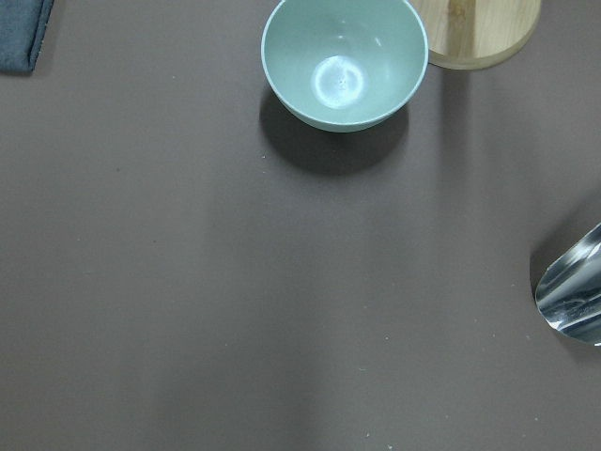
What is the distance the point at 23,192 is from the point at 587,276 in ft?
1.589

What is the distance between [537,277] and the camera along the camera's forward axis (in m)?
0.363

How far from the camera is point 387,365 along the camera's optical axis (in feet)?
1.157

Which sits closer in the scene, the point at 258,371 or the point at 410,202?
the point at 258,371

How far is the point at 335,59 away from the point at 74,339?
33.3 centimetres

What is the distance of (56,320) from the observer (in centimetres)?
36.8

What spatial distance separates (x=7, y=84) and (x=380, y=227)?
37.9 centimetres

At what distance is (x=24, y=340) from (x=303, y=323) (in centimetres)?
23.6

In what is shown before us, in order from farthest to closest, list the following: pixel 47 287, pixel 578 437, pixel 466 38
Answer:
pixel 466 38 > pixel 47 287 > pixel 578 437

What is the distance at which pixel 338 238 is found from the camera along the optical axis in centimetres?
37.5

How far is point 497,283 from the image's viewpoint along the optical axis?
0.363 meters

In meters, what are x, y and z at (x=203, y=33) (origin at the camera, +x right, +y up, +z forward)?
(-0.095, 0.184, 0.419)

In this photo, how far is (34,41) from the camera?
417mm

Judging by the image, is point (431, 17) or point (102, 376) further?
point (431, 17)

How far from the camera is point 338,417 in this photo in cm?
34.6

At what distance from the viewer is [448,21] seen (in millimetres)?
402

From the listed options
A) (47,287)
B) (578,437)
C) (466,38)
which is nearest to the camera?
(578,437)

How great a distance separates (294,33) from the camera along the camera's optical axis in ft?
1.238

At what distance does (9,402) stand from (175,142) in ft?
0.846

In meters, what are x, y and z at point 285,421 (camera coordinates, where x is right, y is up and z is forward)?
(-0.013, -0.157, 0.346)

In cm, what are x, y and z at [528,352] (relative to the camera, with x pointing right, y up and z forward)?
(18.4, -10.4, 35.1)

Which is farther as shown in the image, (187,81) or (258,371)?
(187,81)

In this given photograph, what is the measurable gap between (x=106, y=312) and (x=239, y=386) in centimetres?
13.0
